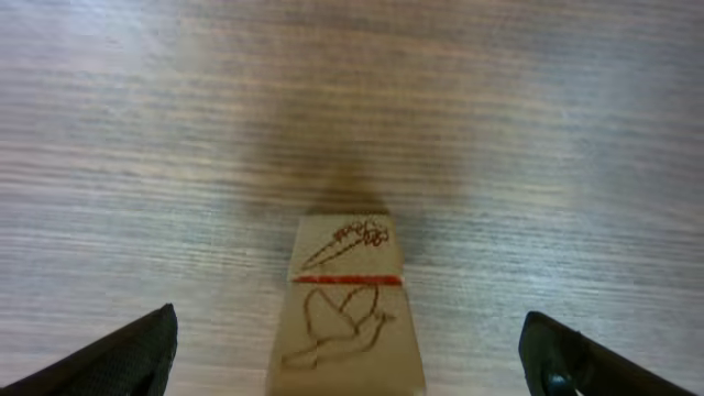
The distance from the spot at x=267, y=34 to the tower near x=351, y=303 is 7.0 centimeters.
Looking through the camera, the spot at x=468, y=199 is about 11.4 centimeters away.
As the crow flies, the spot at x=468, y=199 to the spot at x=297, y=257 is 5.7 centimeters.
